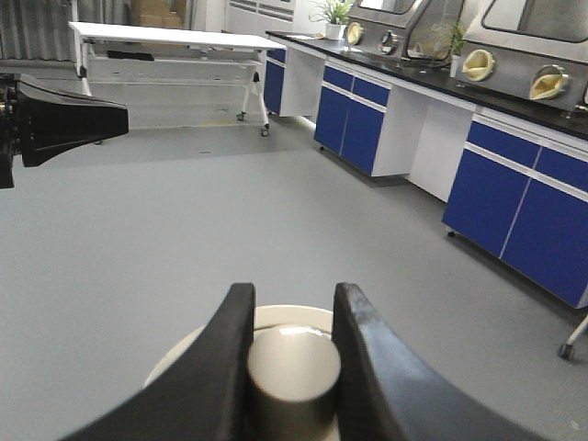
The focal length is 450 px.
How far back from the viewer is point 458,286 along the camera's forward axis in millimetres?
2040

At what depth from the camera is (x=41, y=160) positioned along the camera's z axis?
310 mm

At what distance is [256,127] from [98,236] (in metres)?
2.155

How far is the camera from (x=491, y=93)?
2304 mm

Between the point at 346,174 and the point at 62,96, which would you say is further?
the point at 346,174

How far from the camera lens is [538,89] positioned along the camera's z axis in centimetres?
204.5

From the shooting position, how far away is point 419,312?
5.987 feet

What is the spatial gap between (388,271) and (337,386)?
2.040 meters

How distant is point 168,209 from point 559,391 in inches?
73.26

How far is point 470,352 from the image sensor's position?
1647 mm

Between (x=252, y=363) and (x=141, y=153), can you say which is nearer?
(x=252, y=363)

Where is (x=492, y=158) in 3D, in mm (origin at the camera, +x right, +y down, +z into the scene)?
(944, -235, 2135)

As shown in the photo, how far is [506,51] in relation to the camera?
2.179 m

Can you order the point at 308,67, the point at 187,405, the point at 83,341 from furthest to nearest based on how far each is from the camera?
the point at 308,67 → the point at 83,341 → the point at 187,405

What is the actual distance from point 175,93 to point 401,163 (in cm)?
185.7

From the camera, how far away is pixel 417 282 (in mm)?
2027

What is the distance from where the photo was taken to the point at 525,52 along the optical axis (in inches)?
82.79

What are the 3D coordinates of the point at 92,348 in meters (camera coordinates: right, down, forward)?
(-0.632, 0.445, 1.443)

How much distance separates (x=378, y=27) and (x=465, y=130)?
93.6cm

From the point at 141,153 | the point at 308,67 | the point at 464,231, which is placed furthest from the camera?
the point at 308,67

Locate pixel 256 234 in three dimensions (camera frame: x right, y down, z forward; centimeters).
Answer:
(-17.6, 13.2, 223.8)

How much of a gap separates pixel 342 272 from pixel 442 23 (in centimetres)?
188.1
